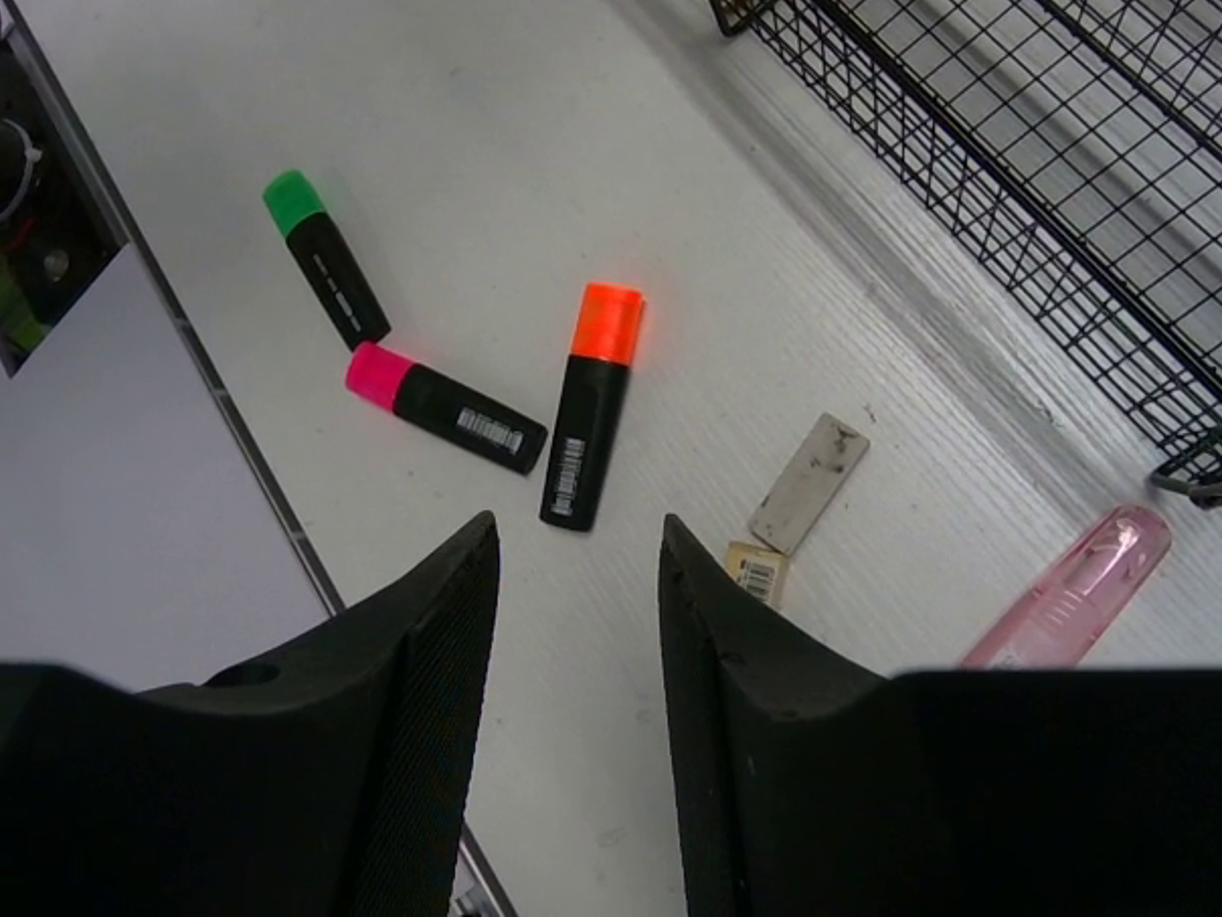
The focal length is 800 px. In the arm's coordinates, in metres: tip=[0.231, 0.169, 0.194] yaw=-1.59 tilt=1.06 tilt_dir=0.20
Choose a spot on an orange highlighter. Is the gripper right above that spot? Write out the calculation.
Orange highlighter: pixel (595, 385)
Spot straight below the gripper: (752, 543)
Offset right in the picture ≈ -0.063 m
Offset up in the picture ≈ 0.066 m
Picture right, in the arm's axes = (cos(yaw), sin(yaw)) = (cos(-1.59), sin(-1.59)) = (-0.019, -1.000)
Picture up, in the arm's axes = (-sin(yaw), cos(yaw)) = (1.000, -0.019)
Move = offset right × picture right + offset up × picture up = -0.063 × (-0.019, -1.000) + 0.066 × (1.000, -0.019) = (0.067, 0.062) m
New position = tip + move = (0.231, 0.169) + (0.067, 0.062) = (0.298, 0.231) m
Length of the move = √(0.067² + 0.062²) = 0.091 m
Lined up (within 0.02 m)? 0.091 ≥ 0.02, so no
